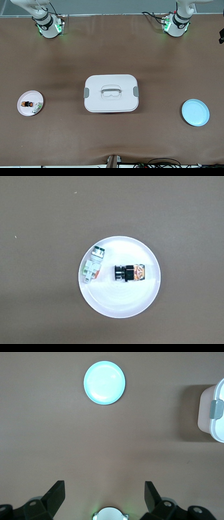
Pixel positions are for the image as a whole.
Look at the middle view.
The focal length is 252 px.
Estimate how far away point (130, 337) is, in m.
0.599
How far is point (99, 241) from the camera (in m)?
0.554
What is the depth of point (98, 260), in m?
0.545
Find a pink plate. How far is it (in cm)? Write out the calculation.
Pixel: (122, 304)
Opposite edges: (90, 248), (148, 306)
Span in the image = sqrt((148 - 90)^2 + (306 - 248)^2) = 82 px
True span: about 18.5 cm
Distance from the camera = focal length * true span / span in the image = 252 * 18.5 / 82 = 56.9 cm
